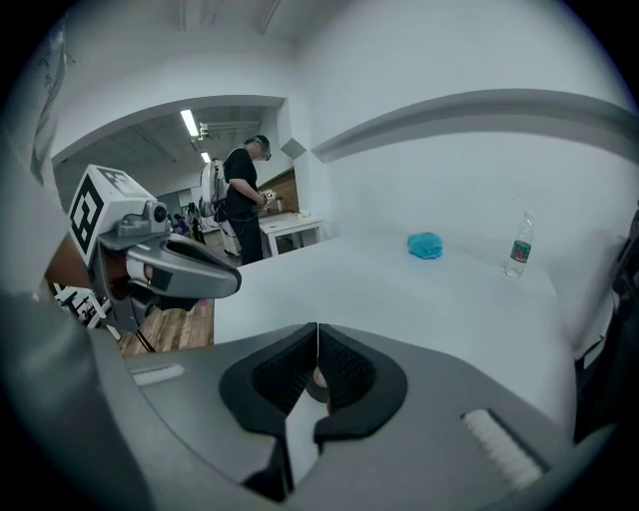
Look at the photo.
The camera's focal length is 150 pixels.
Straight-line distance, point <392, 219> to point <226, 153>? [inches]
267.2in
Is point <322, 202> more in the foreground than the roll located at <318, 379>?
no
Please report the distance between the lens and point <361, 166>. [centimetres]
118.1cm
